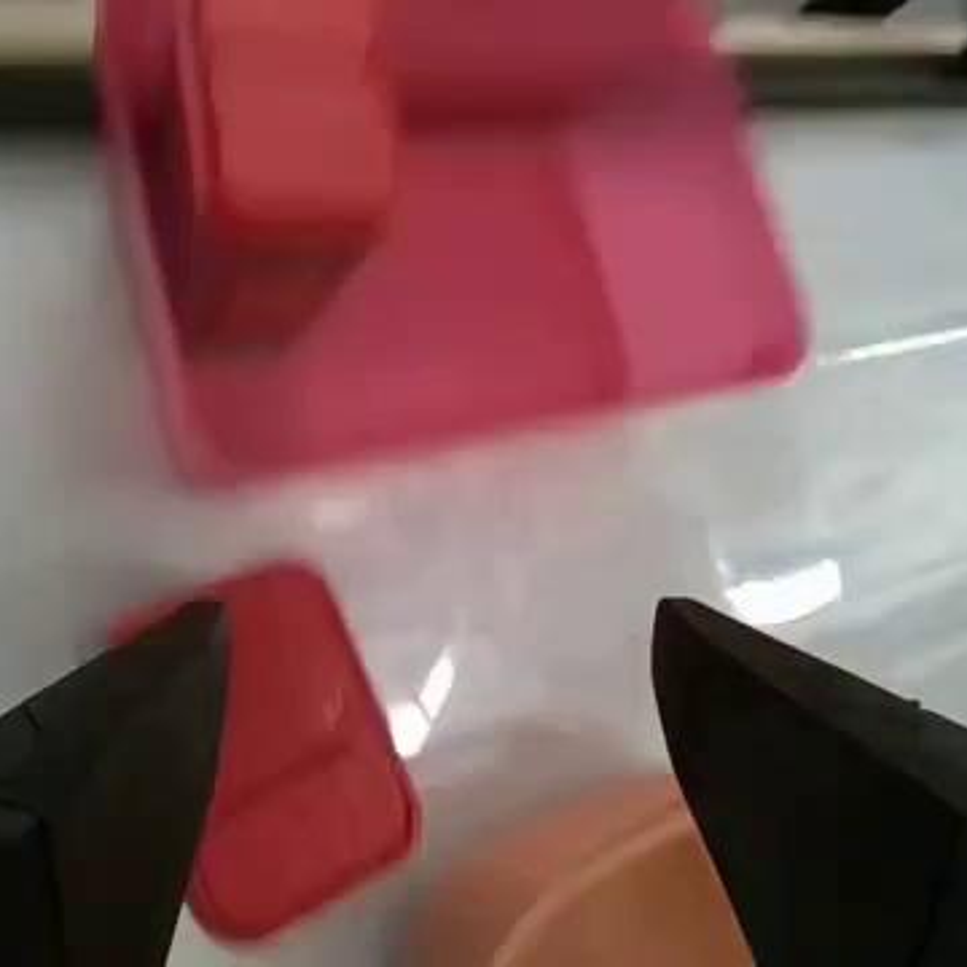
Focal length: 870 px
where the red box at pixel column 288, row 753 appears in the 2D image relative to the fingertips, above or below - below
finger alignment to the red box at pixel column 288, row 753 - 2.6 cm left and 4.8 cm down
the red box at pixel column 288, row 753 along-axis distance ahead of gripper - 4.1 cm
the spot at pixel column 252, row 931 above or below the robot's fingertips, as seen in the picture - below
